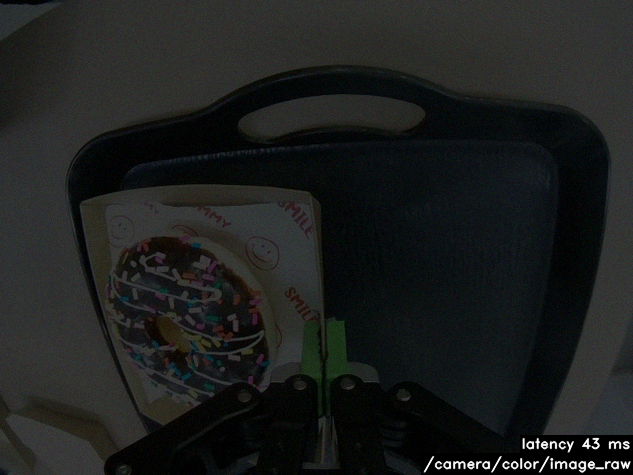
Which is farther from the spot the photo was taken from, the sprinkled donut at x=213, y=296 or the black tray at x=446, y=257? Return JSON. {"estimate": "black tray"}
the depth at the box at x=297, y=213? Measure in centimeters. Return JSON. {"estimate_cm": 14.6}
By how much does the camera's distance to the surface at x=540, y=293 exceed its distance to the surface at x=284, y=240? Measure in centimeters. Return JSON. {"estimate_cm": 3.8}
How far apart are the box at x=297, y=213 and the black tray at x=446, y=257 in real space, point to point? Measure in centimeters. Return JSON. {"estimate_cm": 8.8}
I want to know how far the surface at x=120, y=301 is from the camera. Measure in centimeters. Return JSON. {"estimate_cm": 16.1}
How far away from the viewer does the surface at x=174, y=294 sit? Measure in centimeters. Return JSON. {"estimate_cm": 15.3}
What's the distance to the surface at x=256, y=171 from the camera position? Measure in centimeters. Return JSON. {"estimate_cm": 17.5}
